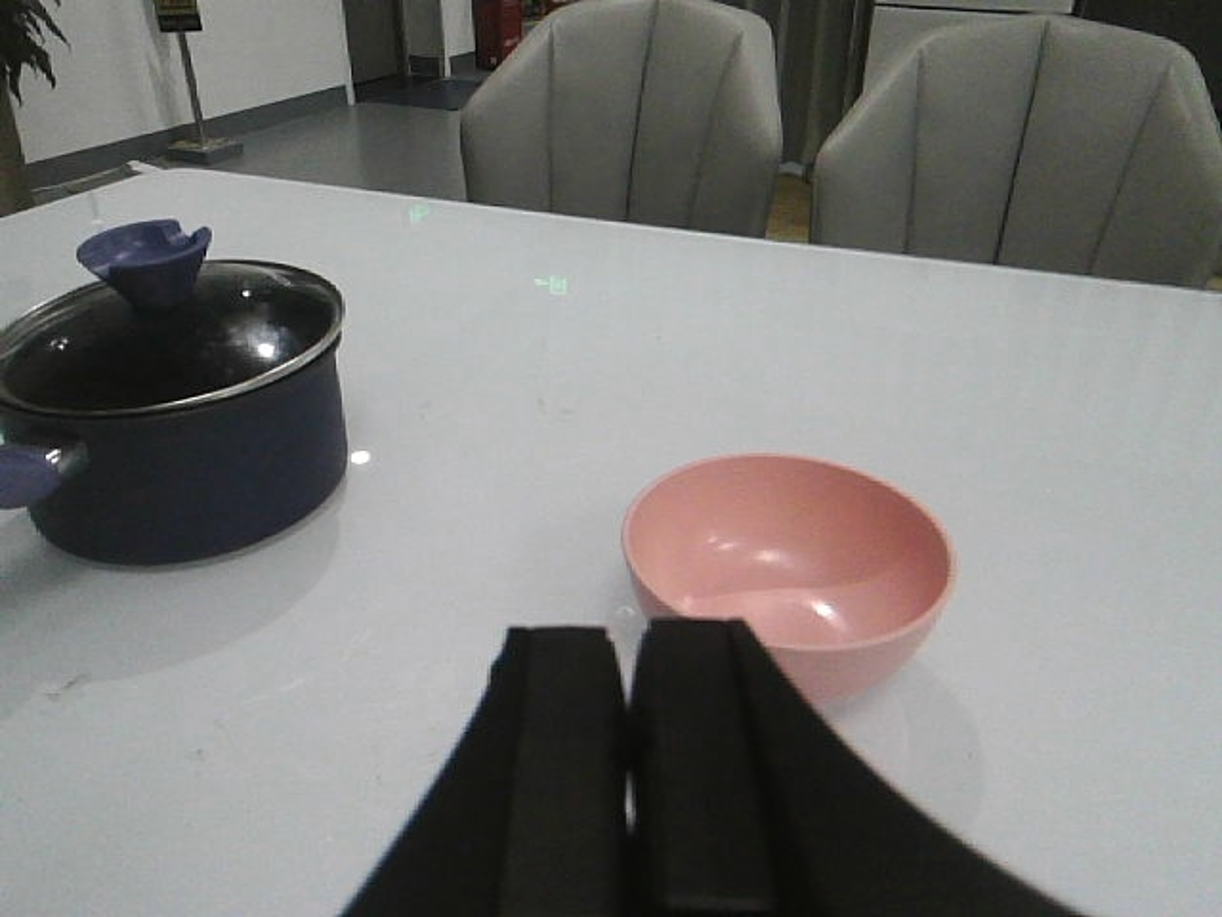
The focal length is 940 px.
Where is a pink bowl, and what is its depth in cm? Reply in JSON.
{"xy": [804, 549], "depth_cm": 44.4}
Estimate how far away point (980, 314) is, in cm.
75.6
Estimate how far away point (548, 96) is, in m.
1.414
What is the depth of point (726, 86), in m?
1.312
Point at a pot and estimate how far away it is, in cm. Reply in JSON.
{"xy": [172, 411], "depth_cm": 42.0}
